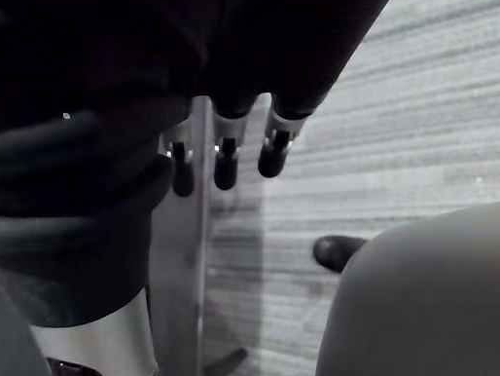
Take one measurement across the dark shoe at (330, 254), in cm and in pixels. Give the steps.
Actual size ≈ 7.3 cm
Edges: (321, 265), (345, 236)
Apparent size = sqrt((345 - 321)^2 + (265 - 236)^2) = 38 px
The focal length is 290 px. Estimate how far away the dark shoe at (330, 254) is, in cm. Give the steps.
Depth = focal length * actual size / apparent size = 290 * 7.3 / 38 = 55.7 cm
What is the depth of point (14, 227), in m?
0.055
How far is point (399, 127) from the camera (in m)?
0.535
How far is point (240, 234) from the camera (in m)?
0.661
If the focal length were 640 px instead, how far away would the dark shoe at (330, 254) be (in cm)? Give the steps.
Depth = focal length * actual size / apparent size = 640 * 7.3 / 38 = 122.9 cm
